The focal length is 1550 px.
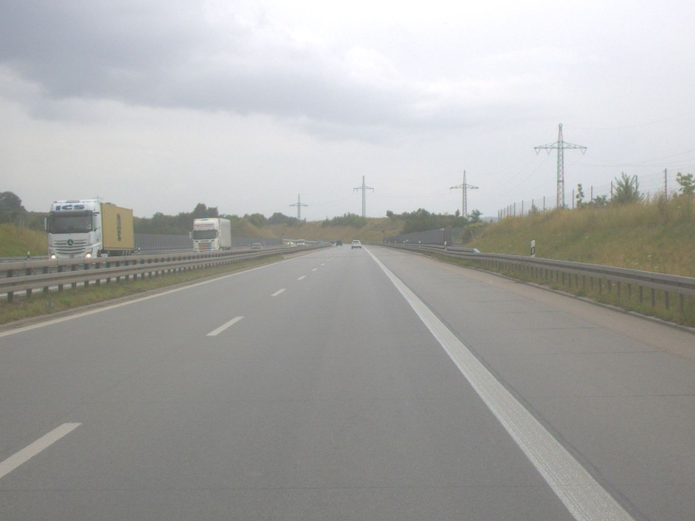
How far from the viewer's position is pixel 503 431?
1230 centimetres

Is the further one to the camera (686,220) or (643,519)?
(686,220)

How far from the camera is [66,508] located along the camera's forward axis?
8.92m

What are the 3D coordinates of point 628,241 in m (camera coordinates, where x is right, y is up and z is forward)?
(8.89, 0.60, 48.78)

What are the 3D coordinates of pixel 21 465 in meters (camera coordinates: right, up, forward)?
(-2.20, -1.38, 10.53)

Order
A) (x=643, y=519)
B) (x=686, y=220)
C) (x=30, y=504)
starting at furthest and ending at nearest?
(x=686, y=220)
(x=30, y=504)
(x=643, y=519)

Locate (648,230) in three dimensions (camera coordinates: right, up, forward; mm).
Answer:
(9670, 944, 49616)

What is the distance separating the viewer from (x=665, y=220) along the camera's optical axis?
4809cm

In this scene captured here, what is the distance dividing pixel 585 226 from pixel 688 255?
25397 mm

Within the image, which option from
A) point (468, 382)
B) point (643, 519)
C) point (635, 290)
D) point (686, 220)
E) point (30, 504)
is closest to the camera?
point (643, 519)

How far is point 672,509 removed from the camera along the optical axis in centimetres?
878

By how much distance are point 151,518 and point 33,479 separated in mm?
1663

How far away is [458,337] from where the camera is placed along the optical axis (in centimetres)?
2337

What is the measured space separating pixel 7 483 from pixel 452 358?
1017 cm

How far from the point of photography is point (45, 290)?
124 ft

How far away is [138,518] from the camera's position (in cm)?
863

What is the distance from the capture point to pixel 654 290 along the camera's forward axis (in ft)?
102

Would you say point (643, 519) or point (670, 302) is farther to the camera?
point (670, 302)

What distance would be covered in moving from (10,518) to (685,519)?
146 inches

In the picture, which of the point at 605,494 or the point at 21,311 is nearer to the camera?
the point at 605,494

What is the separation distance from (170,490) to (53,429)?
3.31m

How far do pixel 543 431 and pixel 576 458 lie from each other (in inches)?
58.6

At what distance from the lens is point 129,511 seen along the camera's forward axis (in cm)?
870
